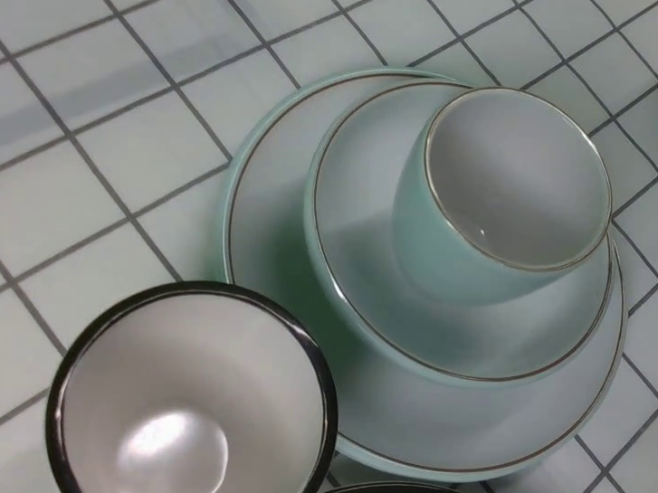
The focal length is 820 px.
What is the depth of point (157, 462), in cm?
27.4
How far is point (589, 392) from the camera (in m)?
0.34
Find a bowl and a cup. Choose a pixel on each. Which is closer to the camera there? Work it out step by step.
Bowl: pixel (192, 424), depth ≈ 27.9 cm
Cup: pixel (501, 209), depth ≈ 33.2 cm
Depths: 27.9 < 33.2
Answer: bowl
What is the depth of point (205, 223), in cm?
32.3
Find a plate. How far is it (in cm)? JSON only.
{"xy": [498, 345], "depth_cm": 32.2}
